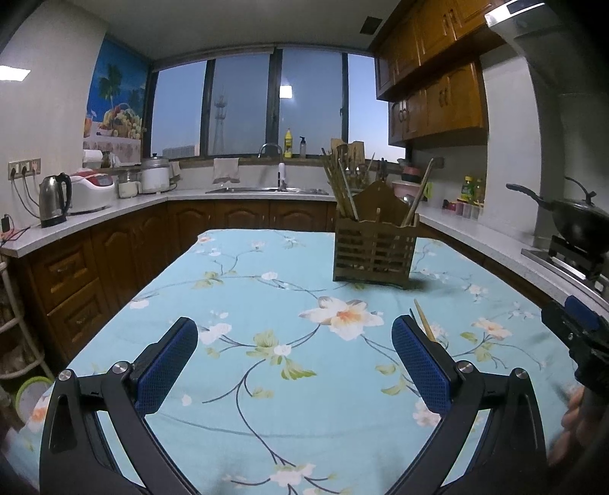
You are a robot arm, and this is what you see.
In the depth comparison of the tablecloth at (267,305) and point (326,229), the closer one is the tablecloth at (267,305).
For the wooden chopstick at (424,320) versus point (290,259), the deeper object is point (290,259).
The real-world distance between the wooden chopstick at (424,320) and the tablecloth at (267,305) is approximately 24 cm.
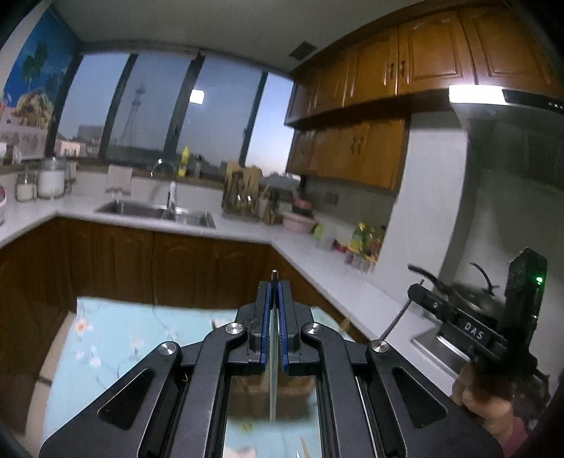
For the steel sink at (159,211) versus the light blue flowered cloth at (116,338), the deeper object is the steel sink.
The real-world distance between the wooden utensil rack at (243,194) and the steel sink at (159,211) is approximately 64 cm.
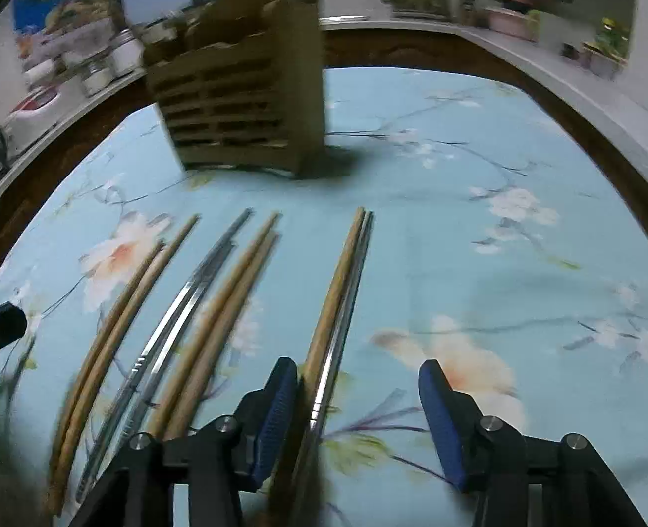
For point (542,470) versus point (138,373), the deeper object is point (138,373).
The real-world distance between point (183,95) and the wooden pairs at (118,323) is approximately 19 cm.
